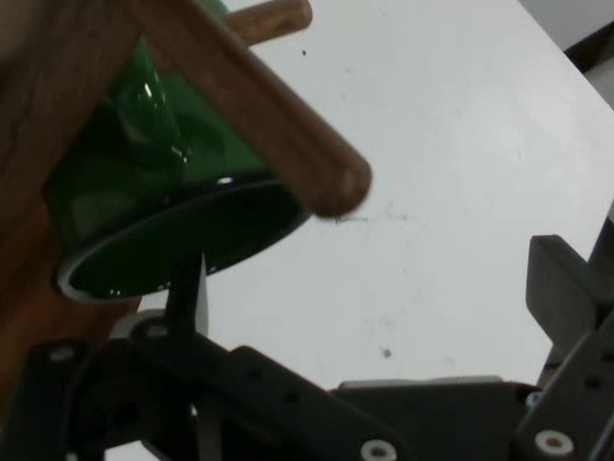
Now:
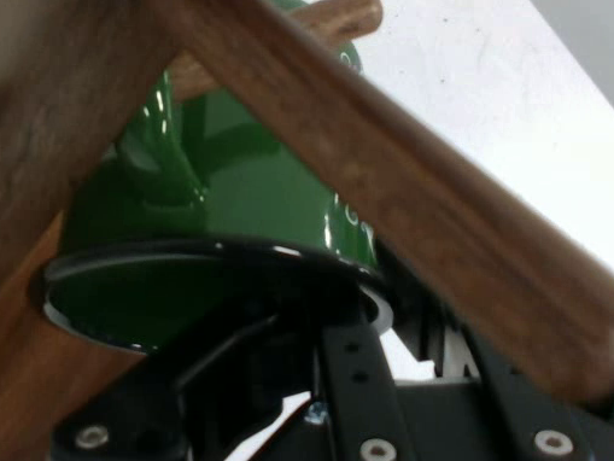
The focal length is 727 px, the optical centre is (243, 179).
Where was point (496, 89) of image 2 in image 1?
[431, 16]
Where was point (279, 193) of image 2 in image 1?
hidden
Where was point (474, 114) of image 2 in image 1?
[412, 39]
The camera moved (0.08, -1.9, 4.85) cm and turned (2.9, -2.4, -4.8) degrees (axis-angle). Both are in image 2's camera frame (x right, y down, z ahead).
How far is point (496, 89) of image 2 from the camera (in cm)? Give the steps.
Same point in image 1: (431, 16)
Lens distortion: small
Without the rotation = (431, 16) rotated by (-2.9, 2.4, 4.8) degrees = (473, 70)
Shift in x = 473 - 496 = -23 px
Pixels from centre = 473 - 243 = 230 px
Depth = (focal length * move right - pixels from centre * move ahead) / shift = (727 * 0.08 - 230 * 4.85) / (-23) = (58.16 - 1115.5) / (-23) = -1057.34 / (-23) = 46.0 cm
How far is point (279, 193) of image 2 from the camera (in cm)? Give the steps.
Same point in image 1: hidden, so can't triangulate
Estimated depth ~ 15.1 cm
